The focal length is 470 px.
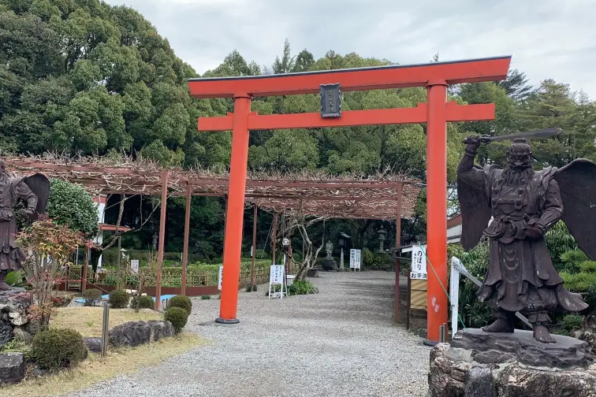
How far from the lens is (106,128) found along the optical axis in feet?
64.4

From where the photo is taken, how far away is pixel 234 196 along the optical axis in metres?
10.1

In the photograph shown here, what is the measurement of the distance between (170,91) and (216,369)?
1775 cm

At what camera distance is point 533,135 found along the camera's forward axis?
4.40 metres

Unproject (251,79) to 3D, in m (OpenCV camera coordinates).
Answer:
(-0.99, -2.50, 9.98)

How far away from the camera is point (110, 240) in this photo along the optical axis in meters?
14.7

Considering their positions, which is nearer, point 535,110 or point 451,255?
point 451,255

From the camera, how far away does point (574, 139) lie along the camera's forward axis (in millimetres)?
20066

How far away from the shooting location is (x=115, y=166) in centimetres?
1132

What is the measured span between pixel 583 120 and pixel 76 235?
20.5 metres

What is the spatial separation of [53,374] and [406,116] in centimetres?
731

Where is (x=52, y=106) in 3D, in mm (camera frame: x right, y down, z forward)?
(-9625, -3597, 18413)

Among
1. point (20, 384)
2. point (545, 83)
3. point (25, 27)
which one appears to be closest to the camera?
point (20, 384)

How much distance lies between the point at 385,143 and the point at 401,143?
1.20 meters

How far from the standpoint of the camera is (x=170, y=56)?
2380 cm

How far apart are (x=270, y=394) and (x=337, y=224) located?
2499cm

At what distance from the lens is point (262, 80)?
9974 mm

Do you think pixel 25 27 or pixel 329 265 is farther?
pixel 329 265

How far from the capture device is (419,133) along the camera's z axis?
24271 millimetres

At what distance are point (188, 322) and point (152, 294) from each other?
4415mm

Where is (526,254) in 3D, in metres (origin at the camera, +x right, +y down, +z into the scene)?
(2.12, 0.53, 4.47)

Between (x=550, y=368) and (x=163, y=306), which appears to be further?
(x=163, y=306)

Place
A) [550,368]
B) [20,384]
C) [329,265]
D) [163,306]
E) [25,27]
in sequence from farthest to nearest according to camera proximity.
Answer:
[329,265] > [25,27] > [163,306] > [20,384] > [550,368]
